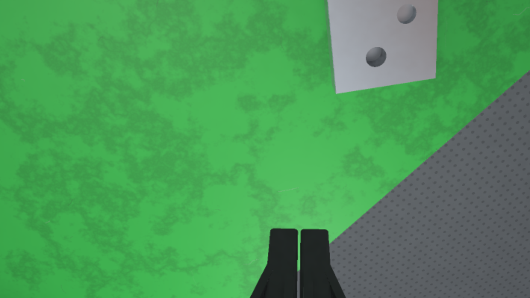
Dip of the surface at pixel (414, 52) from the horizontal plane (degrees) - 0 deg
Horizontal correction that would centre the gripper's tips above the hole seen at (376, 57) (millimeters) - 98 mm
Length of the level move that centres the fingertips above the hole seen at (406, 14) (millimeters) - 121 mm
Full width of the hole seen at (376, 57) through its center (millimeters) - 19 mm
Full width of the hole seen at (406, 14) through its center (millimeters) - 17 mm
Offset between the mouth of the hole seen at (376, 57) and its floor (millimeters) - 16 mm
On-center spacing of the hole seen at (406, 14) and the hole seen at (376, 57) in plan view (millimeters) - 45 mm
